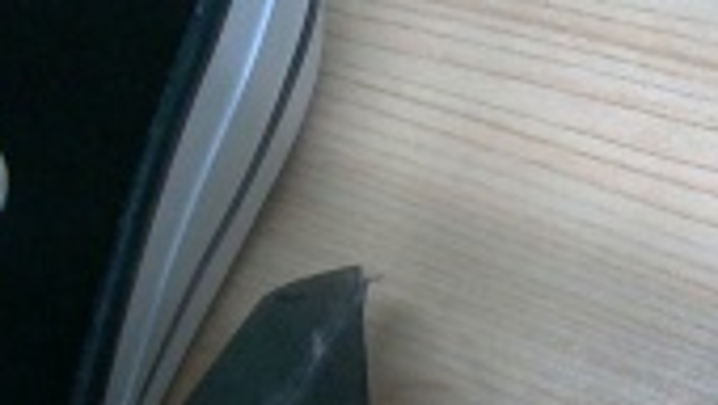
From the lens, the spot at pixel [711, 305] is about four inches away.
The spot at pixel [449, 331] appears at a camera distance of five inches.
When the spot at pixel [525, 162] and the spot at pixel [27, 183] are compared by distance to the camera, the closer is the spot at pixel [27, 183].
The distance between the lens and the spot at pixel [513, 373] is four inches.
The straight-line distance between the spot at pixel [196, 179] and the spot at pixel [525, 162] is two inches.
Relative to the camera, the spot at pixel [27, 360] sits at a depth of three inches.
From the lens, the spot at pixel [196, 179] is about four inches away.
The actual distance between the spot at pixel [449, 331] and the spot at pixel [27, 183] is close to two inches.
